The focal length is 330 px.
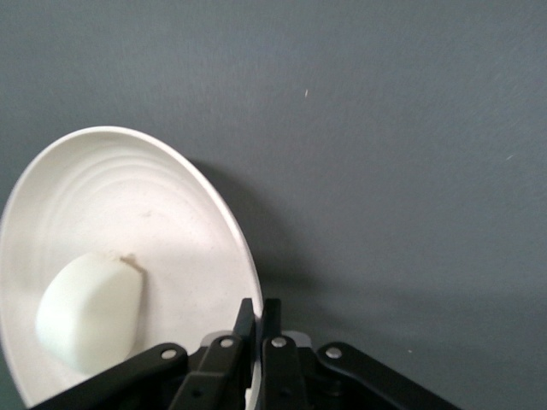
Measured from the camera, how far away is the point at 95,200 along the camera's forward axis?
0.604 feet

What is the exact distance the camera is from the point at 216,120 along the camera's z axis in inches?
7.85

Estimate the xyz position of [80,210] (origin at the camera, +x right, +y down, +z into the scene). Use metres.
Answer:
(-0.111, 0.002, 0.187)

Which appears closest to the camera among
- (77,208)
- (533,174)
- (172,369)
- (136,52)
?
(172,369)

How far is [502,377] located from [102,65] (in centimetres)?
29.9

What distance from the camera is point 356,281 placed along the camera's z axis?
0.187 metres

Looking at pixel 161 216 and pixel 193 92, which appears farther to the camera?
pixel 193 92

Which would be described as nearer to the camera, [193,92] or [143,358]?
[143,358]

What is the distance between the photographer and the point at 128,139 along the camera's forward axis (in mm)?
161

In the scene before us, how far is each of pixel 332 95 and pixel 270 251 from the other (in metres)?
0.096

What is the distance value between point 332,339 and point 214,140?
0.137 meters

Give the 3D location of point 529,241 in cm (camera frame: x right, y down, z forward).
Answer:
(12.9, 1.8, 16.7)

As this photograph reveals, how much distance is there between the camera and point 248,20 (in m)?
0.192

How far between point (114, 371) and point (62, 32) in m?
0.224

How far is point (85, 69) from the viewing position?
21.8cm

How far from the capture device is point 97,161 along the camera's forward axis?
172mm

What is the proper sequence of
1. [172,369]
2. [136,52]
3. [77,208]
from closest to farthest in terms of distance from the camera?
[172,369], [77,208], [136,52]

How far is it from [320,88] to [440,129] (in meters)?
0.068

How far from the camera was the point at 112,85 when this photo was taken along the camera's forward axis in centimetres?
21.4

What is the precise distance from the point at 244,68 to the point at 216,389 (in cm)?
16.8

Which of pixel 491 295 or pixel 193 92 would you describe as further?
pixel 193 92

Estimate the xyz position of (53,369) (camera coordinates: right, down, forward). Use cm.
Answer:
(-13.5, 9.9, 19.9)

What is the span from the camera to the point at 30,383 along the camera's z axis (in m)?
0.196
